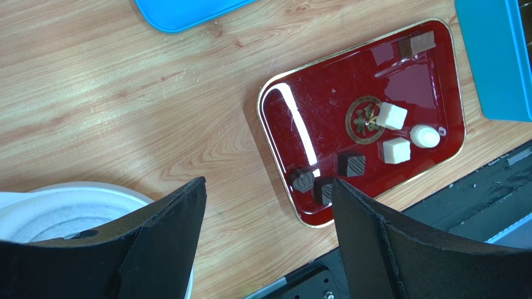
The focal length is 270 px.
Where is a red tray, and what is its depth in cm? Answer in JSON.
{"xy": [324, 112], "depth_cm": 29.0}
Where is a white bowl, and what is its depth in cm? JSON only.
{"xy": [62, 205], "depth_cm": 22.6}
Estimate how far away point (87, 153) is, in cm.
23.5
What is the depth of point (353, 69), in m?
0.290
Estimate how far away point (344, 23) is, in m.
0.281
